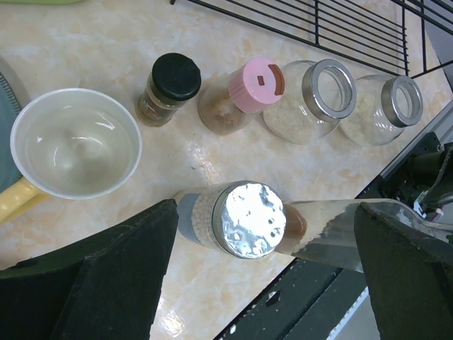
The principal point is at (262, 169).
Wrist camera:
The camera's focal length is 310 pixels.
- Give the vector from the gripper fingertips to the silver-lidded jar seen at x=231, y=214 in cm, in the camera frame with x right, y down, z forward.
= (-2.2, 1.2, 6.7)
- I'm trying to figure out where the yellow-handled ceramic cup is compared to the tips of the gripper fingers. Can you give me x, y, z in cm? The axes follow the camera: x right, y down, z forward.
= (-18.3, -5.1, 14.8)
